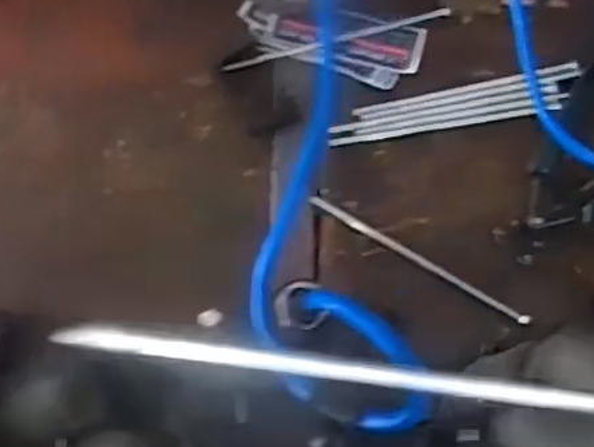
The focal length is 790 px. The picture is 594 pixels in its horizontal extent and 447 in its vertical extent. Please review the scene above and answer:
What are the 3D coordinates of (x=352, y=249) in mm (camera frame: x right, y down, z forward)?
(44, 21, 620)

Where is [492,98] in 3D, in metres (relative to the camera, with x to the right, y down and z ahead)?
(0.153, -0.097, 0.620)

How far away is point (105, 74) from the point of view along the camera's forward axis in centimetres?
63.8

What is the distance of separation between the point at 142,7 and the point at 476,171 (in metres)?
0.299

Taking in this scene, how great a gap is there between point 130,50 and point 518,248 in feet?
1.138

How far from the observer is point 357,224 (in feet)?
2.036

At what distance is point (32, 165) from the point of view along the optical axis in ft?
2.061

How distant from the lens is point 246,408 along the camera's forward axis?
339 mm

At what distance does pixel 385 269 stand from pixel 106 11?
30.6 cm

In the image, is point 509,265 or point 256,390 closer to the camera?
point 256,390

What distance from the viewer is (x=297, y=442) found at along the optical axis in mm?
342

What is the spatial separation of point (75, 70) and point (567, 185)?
15.76 inches

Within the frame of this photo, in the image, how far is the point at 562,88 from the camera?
0.641 meters

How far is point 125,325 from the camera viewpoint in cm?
62.7

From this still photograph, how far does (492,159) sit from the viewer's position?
623mm

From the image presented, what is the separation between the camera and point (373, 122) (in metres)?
0.627

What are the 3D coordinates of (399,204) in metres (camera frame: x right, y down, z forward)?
(0.081, -0.015, 0.622)

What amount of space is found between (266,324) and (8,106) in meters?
0.383

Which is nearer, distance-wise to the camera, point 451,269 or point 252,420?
point 252,420

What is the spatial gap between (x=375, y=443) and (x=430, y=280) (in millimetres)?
284

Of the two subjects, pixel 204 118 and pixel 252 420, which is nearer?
pixel 252 420
